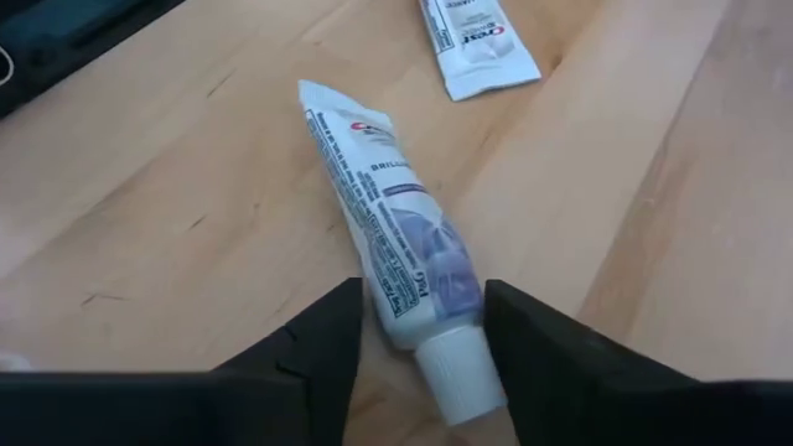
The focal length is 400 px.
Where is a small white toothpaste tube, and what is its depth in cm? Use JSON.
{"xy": [409, 243], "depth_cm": 9.6}
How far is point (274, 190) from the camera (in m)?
0.13
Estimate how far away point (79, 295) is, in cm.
11.2
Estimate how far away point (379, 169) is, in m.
0.11
